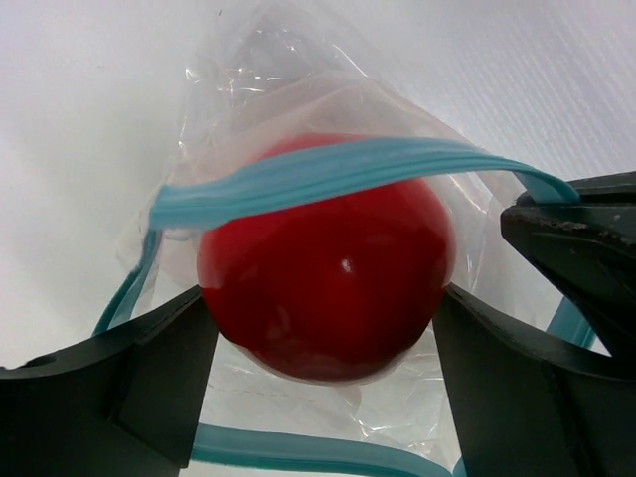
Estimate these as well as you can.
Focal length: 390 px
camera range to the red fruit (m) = 0.103
